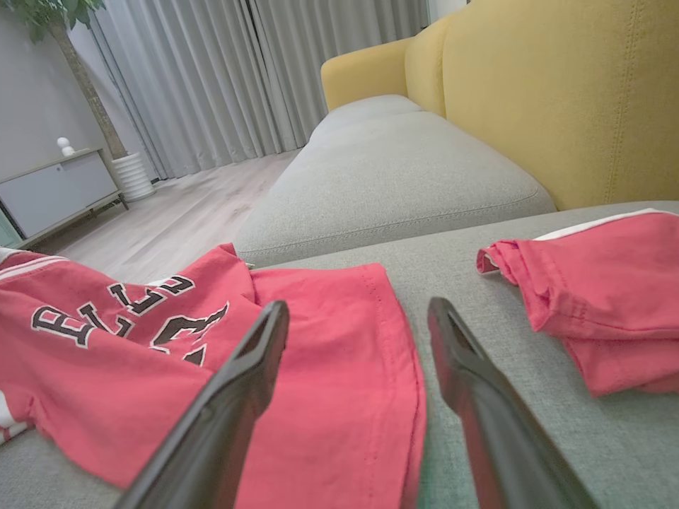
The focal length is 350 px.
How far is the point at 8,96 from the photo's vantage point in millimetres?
2373

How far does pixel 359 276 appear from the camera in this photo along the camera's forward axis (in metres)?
0.259

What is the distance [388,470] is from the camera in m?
0.144

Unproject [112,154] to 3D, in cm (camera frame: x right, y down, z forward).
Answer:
(-186.9, -82.2, 299.7)

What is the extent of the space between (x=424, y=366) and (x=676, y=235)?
20.0 centimetres

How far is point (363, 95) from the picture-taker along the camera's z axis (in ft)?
8.299

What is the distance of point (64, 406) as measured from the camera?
220 millimetres

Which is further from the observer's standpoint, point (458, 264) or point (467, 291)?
point (458, 264)

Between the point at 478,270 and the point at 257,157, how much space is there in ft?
11.696

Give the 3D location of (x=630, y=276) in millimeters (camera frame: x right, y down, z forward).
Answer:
(155, 11, 176)

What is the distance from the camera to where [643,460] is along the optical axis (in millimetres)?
133

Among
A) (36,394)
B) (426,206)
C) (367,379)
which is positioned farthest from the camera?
(426,206)

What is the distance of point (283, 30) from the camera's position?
3.139 m

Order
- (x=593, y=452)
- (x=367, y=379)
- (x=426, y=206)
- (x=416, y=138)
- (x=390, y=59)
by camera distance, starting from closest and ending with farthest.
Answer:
(x=593, y=452) → (x=367, y=379) → (x=426, y=206) → (x=416, y=138) → (x=390, y=59)

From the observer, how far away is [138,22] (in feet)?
10.425

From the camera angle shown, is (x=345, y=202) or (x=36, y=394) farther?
(x=345, y=202)

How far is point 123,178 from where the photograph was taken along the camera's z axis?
2.919 m

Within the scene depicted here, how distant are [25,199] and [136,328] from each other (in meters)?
2.384

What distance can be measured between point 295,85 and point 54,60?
1861 mm

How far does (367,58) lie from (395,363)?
2626mm

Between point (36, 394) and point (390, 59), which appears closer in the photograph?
point (36, 394)

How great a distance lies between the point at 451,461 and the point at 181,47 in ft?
12.842

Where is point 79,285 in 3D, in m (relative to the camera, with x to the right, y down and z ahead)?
(-0.230, 0.028, 0.312)
